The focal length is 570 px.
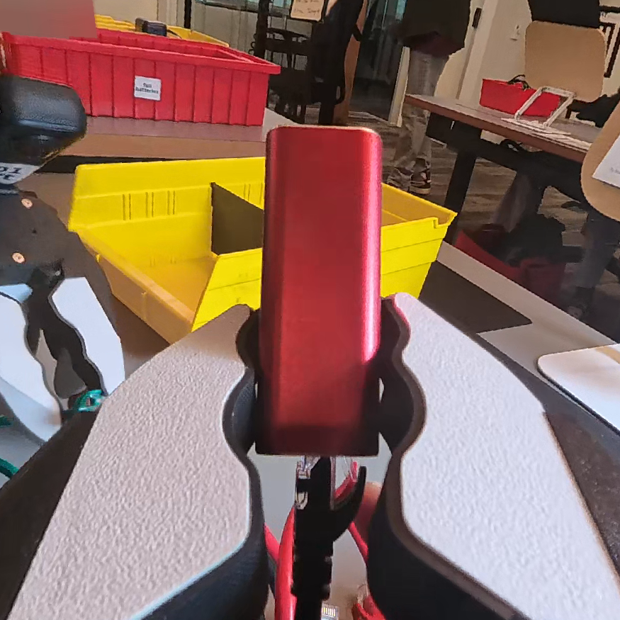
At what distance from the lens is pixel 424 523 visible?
72 millimetres

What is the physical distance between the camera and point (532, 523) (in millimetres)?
72

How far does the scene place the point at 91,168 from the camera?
20.15 inches

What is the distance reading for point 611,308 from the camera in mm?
2461

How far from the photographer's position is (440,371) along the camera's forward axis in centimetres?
10.1

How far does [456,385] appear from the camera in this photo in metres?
0.098

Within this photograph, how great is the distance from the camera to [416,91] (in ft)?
12.837

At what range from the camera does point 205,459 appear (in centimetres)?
8.3

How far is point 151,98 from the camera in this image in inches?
36.64
